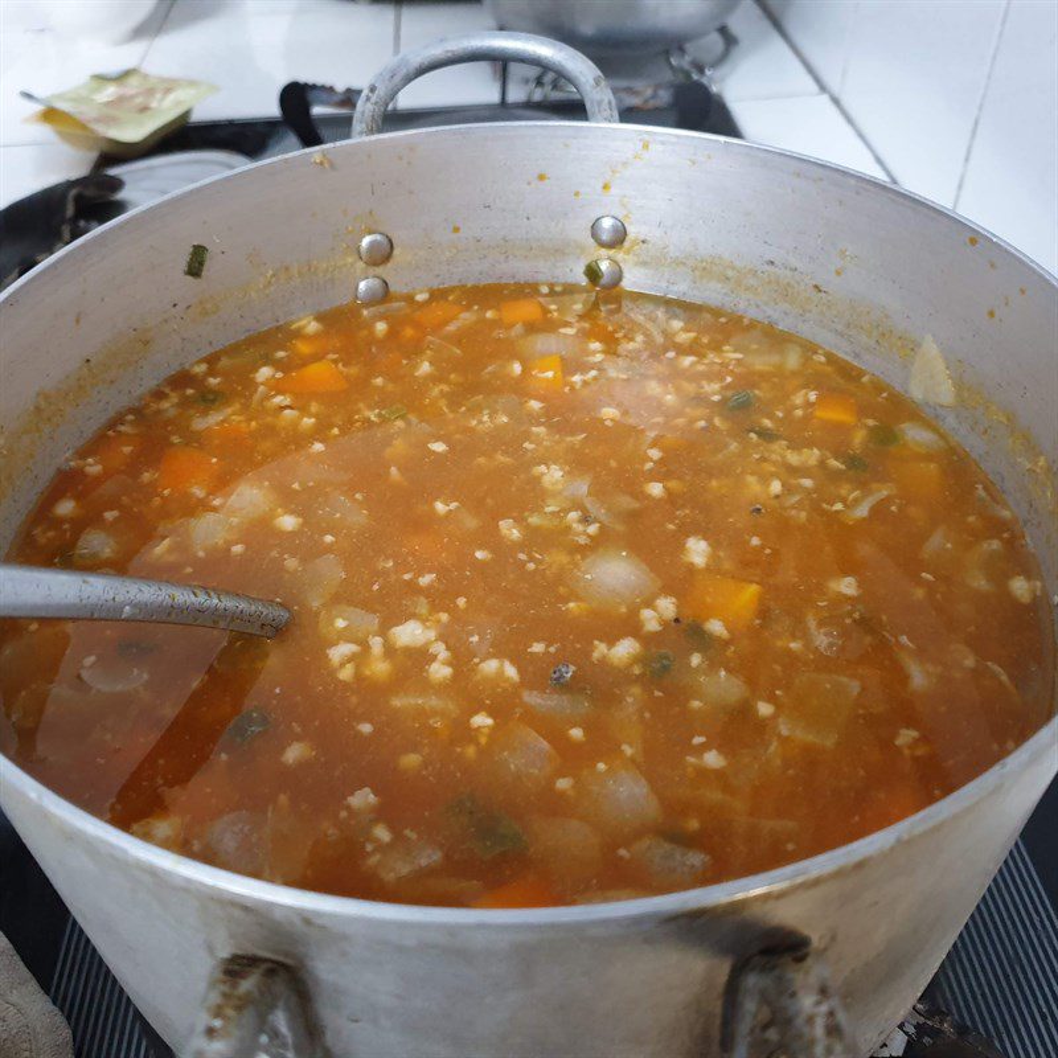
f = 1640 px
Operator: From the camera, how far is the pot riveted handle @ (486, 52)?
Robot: 0.608m or so.
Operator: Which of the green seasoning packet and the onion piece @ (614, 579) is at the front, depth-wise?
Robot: That's the onion piece.
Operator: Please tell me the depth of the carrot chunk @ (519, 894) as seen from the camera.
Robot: 0.459m, roughly.
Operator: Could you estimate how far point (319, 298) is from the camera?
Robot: That's 0.650m.
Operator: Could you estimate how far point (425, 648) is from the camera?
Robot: About 0.513m from the camera.
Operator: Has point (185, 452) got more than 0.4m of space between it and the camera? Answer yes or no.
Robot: Yes.
